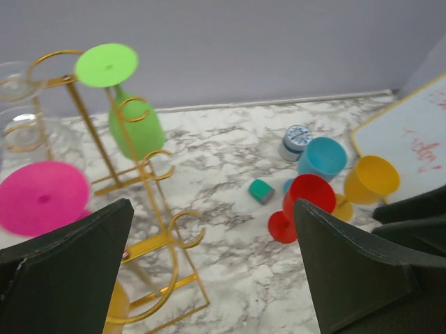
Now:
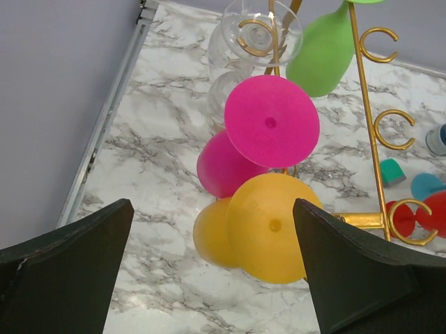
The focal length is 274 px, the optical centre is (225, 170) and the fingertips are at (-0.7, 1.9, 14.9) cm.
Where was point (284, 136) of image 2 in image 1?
[57, 205]
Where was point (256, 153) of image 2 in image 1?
[30, 229]
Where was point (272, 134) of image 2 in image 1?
[46, 208]
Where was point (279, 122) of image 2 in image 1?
[52, 195]
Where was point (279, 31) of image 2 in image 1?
[46, 124]
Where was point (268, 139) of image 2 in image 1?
[42, 213]
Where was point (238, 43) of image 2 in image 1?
[5, 148]
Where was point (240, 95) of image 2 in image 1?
[9, 187]
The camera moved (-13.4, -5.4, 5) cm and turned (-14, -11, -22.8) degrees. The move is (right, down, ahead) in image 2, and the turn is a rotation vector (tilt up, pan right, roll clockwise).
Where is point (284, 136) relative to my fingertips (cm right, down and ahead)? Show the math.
In image 1: (57, 205)
Lens distortion: small
Corrected for the turn = (57, 205) rotated by (14, 11, 22.8) degrees = (131, 85)
Parallax in x = 131 − 284 = -153 px
Pixels from centre = 131 − 225 = -94 px
Depth = (focal length × move right − pixels from centre × move ahead) / parallax = (274 × (-13.4) − (-94) × 5) / (-153) = (-3671.6 − (-470)) / (-153) = -3201.6 / (-153) = 20.9 cm
Right of the camera = (x − centre x) × depth / focal length = (284 − 225) × 20.9 / 274 = 4.5 cm
Down from the camera = (y − centre y) × depth / focal length = (136 − 170) × 20.9 / 274 = -2.6 cm
From the fingertips = (right, down, depth) − fingertips = (4.5, -2.6, 20.9) − (-0.7, 1.9, 14.9) = (5.2, -4.5, 6.0) cm
Between the fingers? no
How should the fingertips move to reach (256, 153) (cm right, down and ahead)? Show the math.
In image 1: (30, 229)
Lens distortion: small
Corrected for the turn = (30, 229) rotated by (14, 11, 22.8) degrees = (104, 98)
Parallax in x = 104 − 256 = -152 px
Pixels from centre = 104 − 225 = -121 px
Depth = (focal length × move right − pixels from centre × move ahead) / parallax = (274 × (-13.4) − (-121) × 5) / (-152) = (-3671.6 − (-605)) / (-152) = -3066.6 / (-152) = 20.2 cm
Right of the camera = (x − centre x) × depth / focal length = (256 − 225) × 20.2 / 274 = 2.3 cm
Down from the camera = (y − centre y) × depth / focal length = (153 − 170) × 20.2 / 274 = -1.3 cm
From the fingertips = (right, down, depth) − fingertips = (2.3, -1.3, 20.2) − (-0.7, 1.9, 14.9) = (3.0, -3.2, 5.3) cm
Between the fingers? no
